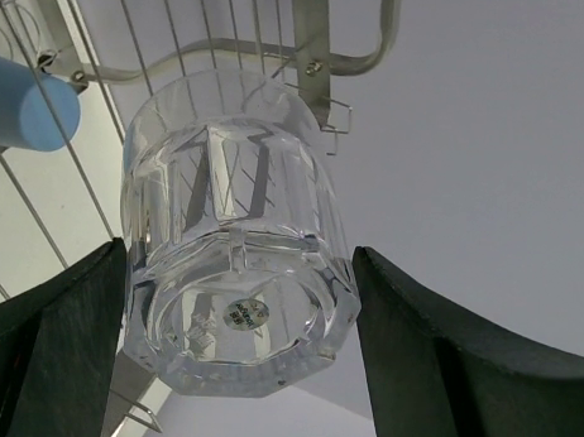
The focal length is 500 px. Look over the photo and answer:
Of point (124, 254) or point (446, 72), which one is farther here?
point (446, 72)

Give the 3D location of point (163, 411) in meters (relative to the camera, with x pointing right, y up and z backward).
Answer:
(-0.293, -0.439, -1.129)

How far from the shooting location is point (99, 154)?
696 mm

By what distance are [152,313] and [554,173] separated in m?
0.450

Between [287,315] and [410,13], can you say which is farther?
[410,13]

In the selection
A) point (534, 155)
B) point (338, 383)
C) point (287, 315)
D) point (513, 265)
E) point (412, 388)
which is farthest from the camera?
point (338, 383)

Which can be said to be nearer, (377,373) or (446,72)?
(377,373)

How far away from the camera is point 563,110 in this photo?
0.425 metres

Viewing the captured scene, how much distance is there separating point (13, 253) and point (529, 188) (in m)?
0.600

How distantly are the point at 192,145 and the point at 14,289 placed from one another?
23.22 inches

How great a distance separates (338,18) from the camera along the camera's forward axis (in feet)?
1.280

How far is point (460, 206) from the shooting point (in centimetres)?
55.3

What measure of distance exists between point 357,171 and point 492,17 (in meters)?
0.230

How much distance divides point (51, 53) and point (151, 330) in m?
0.513

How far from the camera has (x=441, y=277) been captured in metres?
0.652

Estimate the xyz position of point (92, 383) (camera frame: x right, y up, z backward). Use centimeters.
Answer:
(-4.4, -3.7, -10.9)

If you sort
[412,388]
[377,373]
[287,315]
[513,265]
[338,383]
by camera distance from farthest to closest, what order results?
[338,383] → [513,265] → [287,315] → [377,373] → [412,388]

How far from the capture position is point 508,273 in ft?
1.951

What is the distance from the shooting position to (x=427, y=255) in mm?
633

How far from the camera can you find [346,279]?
134 millimetres

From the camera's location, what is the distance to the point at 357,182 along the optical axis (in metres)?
0.596

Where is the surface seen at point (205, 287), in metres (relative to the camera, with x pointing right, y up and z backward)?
(-0.023, -0.018, -0.129)

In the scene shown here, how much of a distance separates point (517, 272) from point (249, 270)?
0.534 meters
